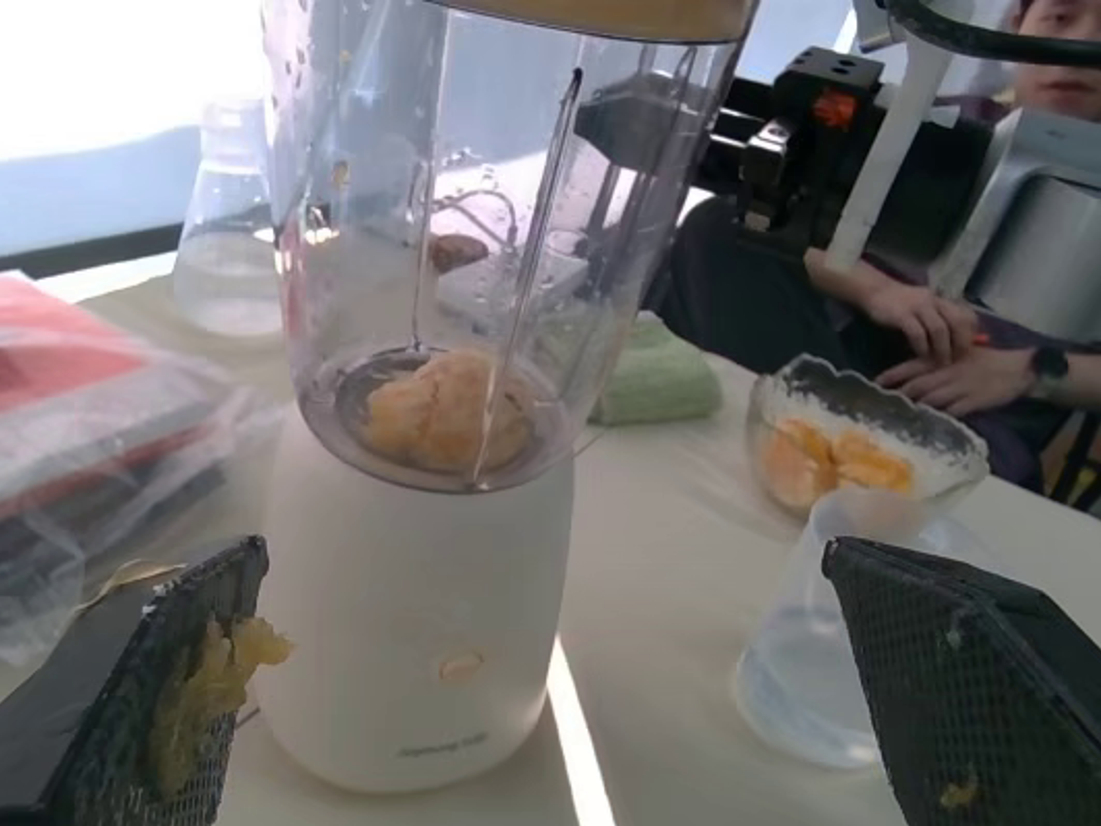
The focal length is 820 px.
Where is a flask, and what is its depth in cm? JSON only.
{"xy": [234, 249], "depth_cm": 61.2}
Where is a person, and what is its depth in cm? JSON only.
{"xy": [982, 381], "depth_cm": 97.8}
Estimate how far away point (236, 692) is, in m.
0.088
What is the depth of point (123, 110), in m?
0.780
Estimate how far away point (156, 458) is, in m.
0.423
